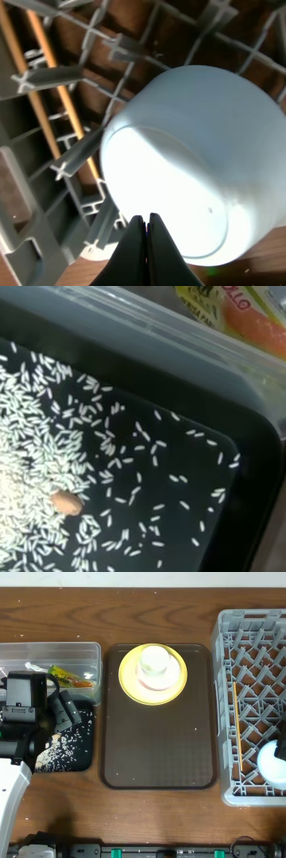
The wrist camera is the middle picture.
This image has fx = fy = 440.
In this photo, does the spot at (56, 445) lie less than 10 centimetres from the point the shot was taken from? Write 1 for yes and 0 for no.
0
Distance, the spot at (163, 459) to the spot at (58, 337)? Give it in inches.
3.7 inches
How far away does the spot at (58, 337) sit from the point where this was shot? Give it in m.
0.243 metres
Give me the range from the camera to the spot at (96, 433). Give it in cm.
26.0 centimetres
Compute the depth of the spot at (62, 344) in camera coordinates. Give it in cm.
24.8 centimetres
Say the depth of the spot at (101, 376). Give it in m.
0.262 metres
